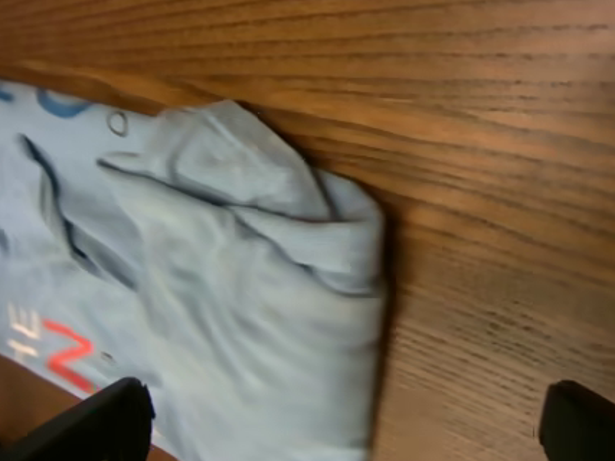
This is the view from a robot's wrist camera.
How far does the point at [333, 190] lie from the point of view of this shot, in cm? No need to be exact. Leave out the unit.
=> 20
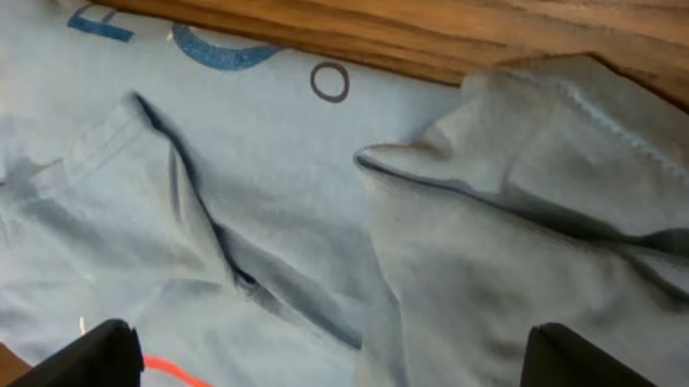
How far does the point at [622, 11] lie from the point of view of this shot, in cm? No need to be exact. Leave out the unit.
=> 15
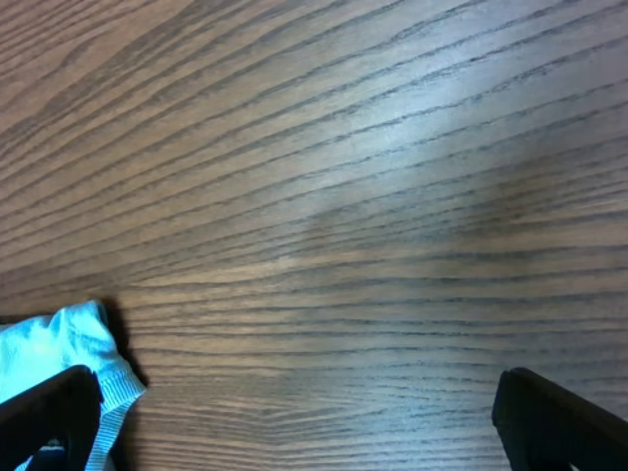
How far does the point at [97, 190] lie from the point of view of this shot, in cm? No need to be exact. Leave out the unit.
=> 21
